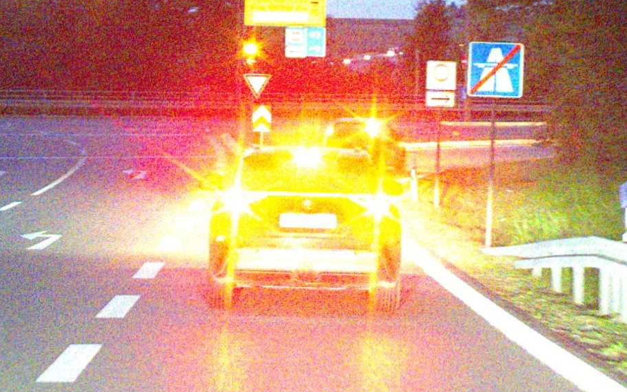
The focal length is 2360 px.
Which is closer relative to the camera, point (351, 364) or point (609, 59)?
point (351, 364)

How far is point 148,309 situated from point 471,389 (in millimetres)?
7456

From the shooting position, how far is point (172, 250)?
33471 millimetres

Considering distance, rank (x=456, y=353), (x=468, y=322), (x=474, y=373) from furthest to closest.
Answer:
(x=468, y=322) → (x=456, y=353) → (x=474, y=373)

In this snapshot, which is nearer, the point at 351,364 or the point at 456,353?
the point at 351,364

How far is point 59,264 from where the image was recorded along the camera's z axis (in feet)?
98.1

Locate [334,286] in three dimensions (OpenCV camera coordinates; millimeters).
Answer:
(188, 818, 21617)

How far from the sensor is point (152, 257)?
31702 mm

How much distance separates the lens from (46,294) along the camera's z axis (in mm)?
24853

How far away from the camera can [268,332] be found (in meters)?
20.3

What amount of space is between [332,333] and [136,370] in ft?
13.0

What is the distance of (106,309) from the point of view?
22668 mm

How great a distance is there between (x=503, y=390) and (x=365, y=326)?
571 cm

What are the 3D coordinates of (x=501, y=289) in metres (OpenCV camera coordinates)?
(2.15, 1.07, 27.10)

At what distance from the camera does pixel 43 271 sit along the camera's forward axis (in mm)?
28515

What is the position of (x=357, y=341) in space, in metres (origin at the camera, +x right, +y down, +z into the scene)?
(0.37, 1.20, 19.69)

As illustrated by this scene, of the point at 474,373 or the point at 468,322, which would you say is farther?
the point at 468,322

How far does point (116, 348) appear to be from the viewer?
18.6 meters

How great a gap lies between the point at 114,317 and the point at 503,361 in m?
4.98

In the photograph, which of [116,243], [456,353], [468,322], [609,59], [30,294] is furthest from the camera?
[609,59]

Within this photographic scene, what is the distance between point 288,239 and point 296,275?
0.36 meters

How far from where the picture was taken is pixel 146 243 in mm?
34988

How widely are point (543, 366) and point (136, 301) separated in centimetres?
715
